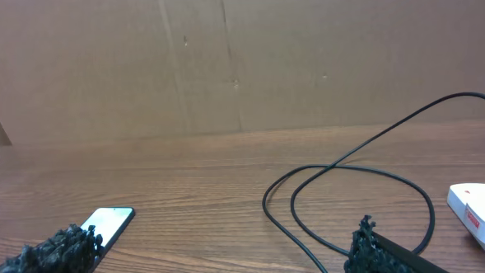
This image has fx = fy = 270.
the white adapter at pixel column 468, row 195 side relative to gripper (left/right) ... Right
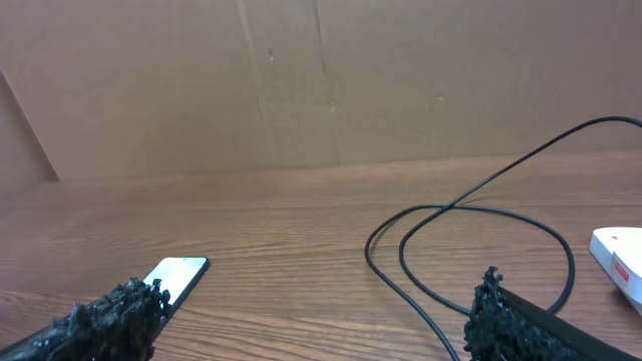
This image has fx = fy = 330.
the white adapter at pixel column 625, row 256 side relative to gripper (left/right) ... Right
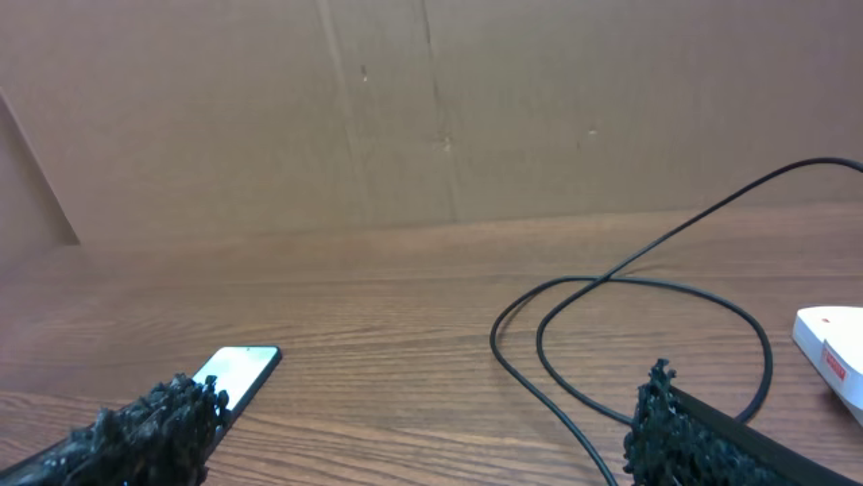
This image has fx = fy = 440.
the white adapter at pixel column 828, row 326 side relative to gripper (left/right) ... Right
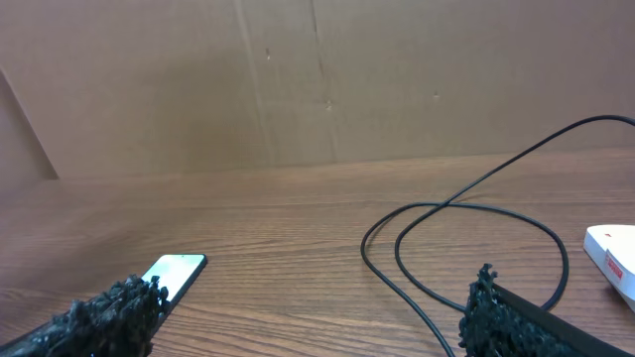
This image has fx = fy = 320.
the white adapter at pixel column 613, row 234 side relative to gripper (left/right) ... Right
